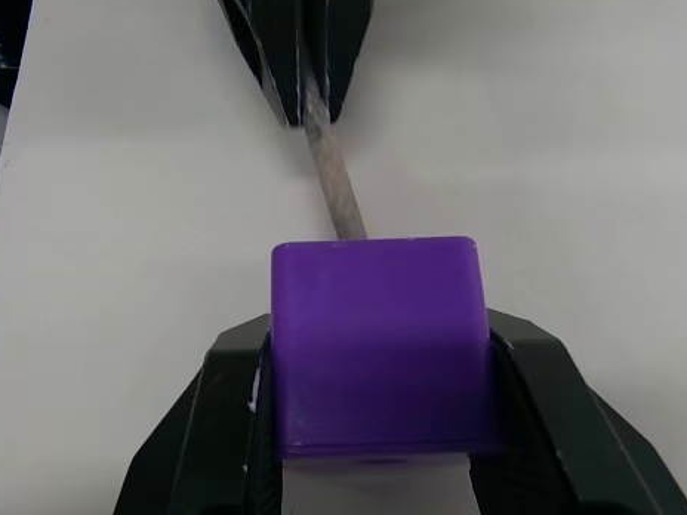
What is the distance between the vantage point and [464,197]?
0.115 metres

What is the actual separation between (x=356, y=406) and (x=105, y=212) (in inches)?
2.66

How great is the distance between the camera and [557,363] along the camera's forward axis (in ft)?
0.235

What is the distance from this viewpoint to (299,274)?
7.9cm

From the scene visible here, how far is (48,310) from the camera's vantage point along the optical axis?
0.338 ft

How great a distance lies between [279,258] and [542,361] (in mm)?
37

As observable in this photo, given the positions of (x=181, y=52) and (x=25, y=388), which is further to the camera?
(x=181, y=52)

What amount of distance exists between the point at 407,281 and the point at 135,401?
5.3 centimetres

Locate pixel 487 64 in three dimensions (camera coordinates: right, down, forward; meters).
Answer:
(0.031, -0.041, 0.127)

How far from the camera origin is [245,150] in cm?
11.6

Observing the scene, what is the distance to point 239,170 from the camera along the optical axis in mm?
115

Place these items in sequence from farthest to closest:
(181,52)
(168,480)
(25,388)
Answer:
(181,52) → (25,388) → (168,480)

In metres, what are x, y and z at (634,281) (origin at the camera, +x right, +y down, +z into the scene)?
(0.055, 0.005, 0.111)

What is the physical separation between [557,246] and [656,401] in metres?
0.033

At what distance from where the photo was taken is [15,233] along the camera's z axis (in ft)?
0.356

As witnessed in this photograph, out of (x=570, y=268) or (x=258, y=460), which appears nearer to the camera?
(x=258, y=460)

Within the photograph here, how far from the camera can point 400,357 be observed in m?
0.074

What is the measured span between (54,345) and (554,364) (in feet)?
0.273

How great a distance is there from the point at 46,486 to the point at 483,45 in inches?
4.78

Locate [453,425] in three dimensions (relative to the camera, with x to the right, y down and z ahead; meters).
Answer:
(0.014, 0.021, 0.071)

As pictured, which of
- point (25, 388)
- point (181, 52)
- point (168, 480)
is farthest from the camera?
point (181, 52)

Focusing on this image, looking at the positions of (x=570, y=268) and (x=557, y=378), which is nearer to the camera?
(x=557, y=378)

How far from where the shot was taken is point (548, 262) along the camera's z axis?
0.366ft
